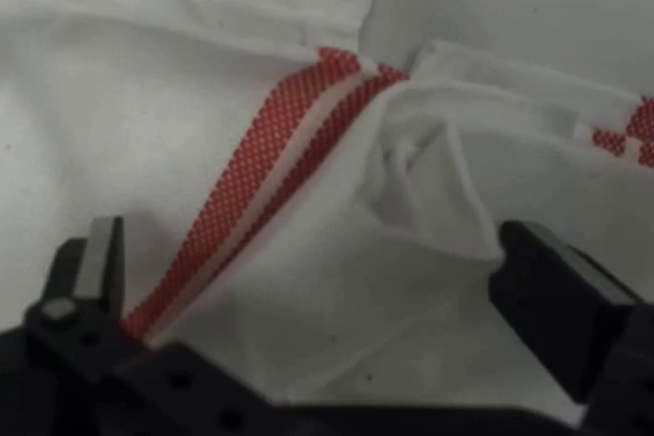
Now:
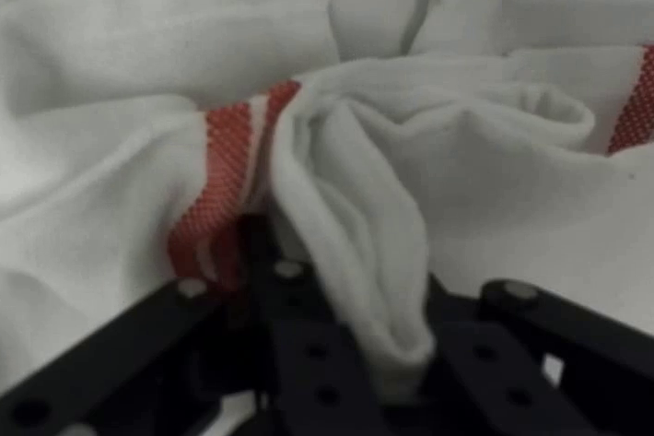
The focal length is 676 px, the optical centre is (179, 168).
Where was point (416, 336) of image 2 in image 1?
on the gripper
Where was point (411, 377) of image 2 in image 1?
on the gripper
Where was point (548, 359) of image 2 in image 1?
on the gripper
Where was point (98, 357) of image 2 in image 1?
on the gripper
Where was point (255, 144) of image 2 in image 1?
moved
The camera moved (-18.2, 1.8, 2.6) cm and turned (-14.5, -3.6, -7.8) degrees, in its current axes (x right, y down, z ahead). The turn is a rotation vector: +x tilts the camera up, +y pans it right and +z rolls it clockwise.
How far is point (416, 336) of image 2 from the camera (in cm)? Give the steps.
In image 1: it moves with the camera, so can't triangulate
Depth: about 10.9 cm
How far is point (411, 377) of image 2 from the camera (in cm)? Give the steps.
In image 1: it moves with the camera, so can't triangulate
Depth: about 10.9 cm
